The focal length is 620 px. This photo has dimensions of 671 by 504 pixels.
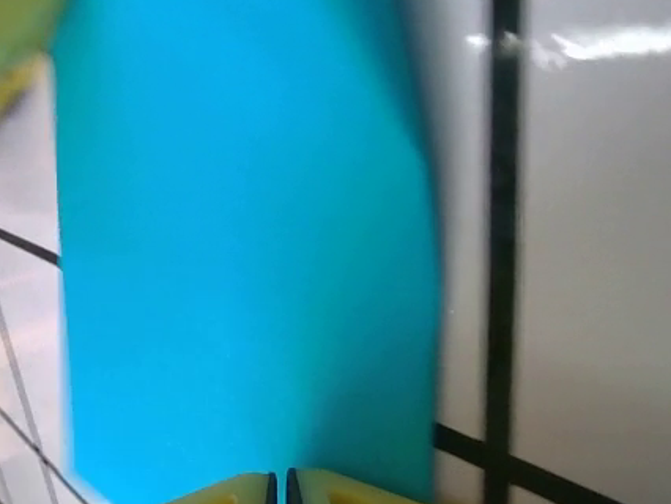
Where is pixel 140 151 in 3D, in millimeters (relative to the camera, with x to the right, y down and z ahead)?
(-34, -17, 106)

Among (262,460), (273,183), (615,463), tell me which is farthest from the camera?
(262,460)

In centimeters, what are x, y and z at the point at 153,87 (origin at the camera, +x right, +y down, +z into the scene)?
(-2.9, -2.6, 9.7)

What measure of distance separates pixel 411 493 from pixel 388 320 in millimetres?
25

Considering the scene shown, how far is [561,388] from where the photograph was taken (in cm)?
6.5

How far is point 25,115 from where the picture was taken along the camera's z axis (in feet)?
0.468

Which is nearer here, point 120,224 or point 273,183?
point 273,183

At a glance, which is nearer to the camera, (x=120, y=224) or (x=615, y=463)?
(x=615, y=463)

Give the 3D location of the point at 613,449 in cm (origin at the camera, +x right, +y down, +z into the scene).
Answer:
(2.7, 1.9, 6.3)

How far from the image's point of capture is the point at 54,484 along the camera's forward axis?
0.787 feet

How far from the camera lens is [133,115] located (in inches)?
4.10

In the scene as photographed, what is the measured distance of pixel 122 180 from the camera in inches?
4.48

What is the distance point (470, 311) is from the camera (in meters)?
0.070

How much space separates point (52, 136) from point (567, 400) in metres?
0.119

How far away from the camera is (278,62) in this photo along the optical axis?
0.077 metres

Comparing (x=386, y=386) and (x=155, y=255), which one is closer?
(x=386, y=386)

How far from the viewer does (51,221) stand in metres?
0.151

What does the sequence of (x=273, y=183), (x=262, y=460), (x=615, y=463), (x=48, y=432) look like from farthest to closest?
1. (x=48, y=432)
2. (x=262, y=460)
3. (x=273, y=183)
4. (x=615, y=463)

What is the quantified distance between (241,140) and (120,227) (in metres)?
0.047

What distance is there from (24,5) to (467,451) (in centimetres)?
9.5

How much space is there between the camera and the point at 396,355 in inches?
3.11

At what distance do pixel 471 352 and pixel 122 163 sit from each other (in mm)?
73

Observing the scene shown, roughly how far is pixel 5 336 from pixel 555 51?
22.6 cm
